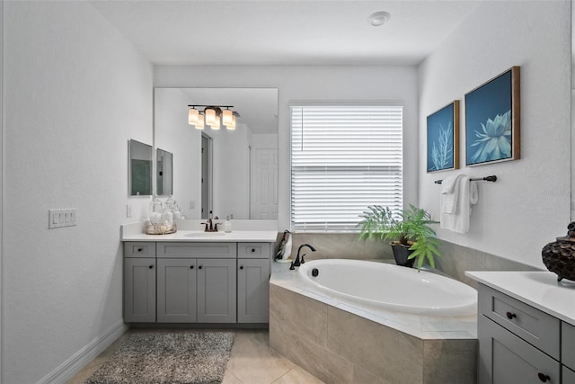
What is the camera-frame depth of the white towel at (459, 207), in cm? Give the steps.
Opposite edges: (459, 173), (458, 233)
Real size across the line of sight ≈ 41.3 cm
Apparent size = √((459 - 458)² + (233 - 173)²) = 60 px
Focal length ≈ 300 px
Distance = focal length × real size / apparent size = 300 × 41.3 / 60 = 206.5 cm
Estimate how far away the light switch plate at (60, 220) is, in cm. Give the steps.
Opposite edges: (48, 218), (76, 218)
Real size across the line of sight ≈ 17.3 cm
Apparent size = 76 - 48 = 28 px
Distance = focal length × real size / apparent size = 300 × 17.3 / 28 = 185.4 cm
